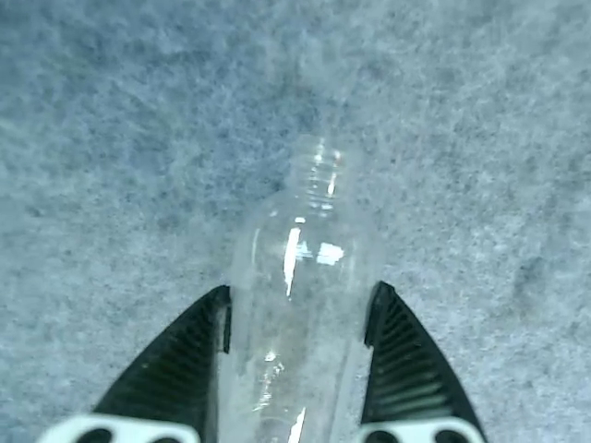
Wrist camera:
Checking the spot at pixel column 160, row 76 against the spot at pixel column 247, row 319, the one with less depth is the spot at pixel column 160, row 76.
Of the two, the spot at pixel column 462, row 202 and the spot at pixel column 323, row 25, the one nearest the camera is the spot at pixel column 323, row 25.
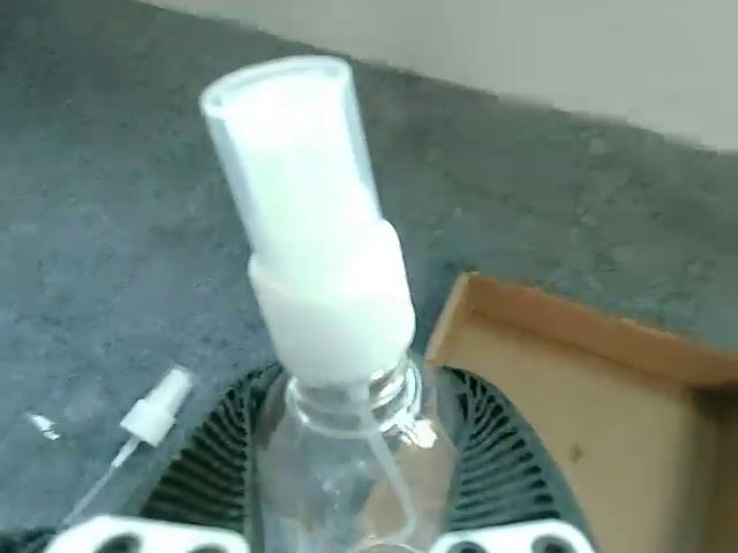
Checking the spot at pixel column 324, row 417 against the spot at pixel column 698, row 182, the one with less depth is the spot at pixel column 324, row 417.
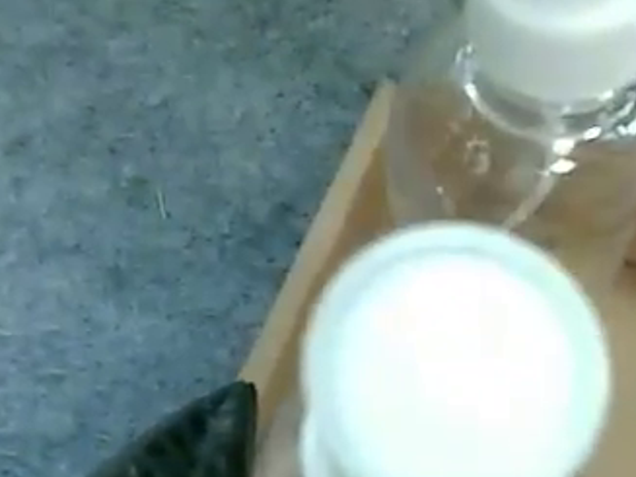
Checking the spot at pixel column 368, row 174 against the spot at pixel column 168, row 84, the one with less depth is the spot at pixel column 368, row 174.
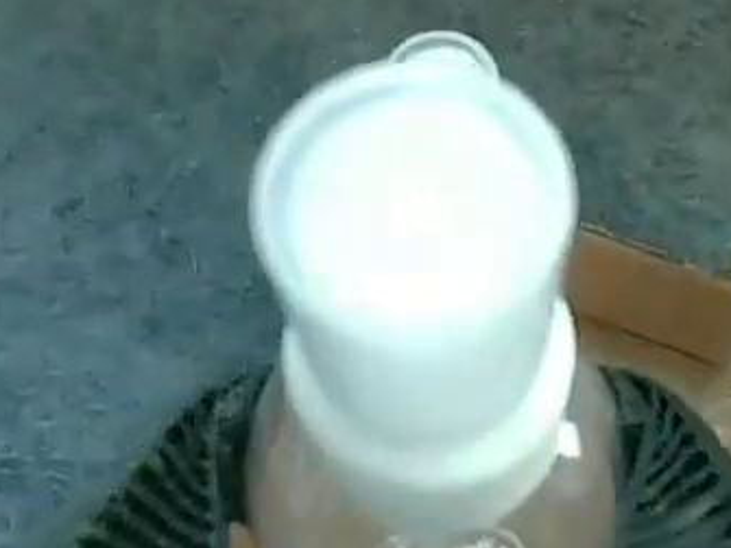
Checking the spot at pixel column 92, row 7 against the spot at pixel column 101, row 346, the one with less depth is the spot at pixel column 101, row 346.
